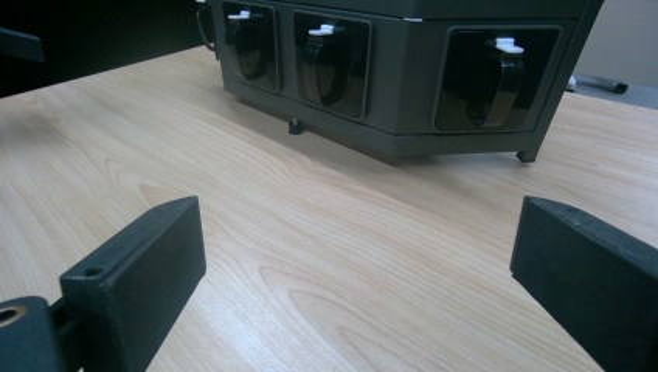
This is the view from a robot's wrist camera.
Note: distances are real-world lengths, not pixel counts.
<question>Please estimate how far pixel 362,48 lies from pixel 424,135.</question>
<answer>9.0 cm.</answer>
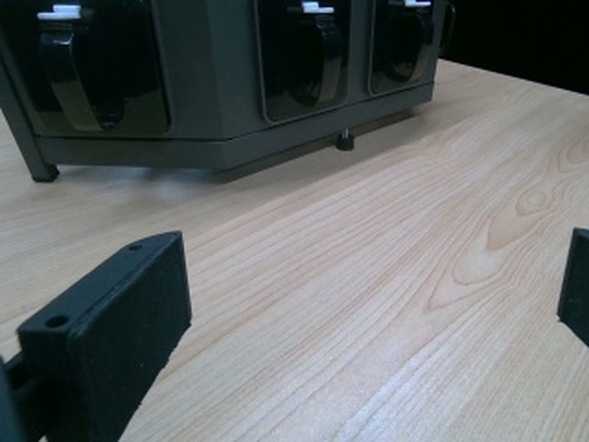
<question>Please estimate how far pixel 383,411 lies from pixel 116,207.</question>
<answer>20.5 cm.</answer>
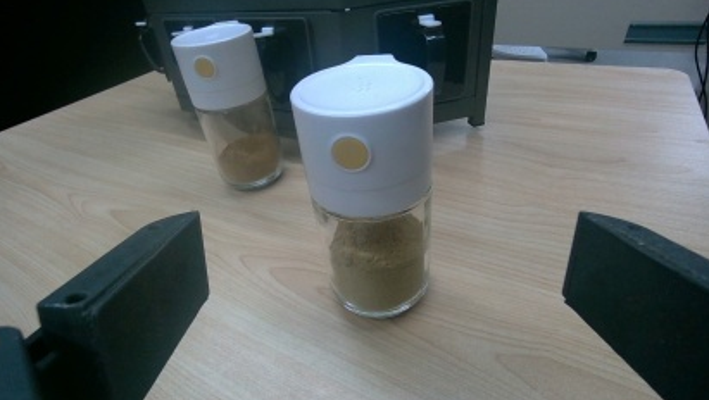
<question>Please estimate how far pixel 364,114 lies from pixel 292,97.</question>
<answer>3.8 cm.</answer>
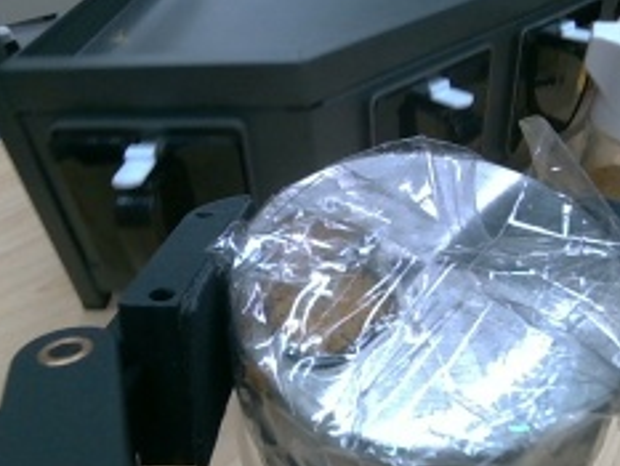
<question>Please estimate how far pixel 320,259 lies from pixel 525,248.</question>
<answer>2.7 cm.</answer>
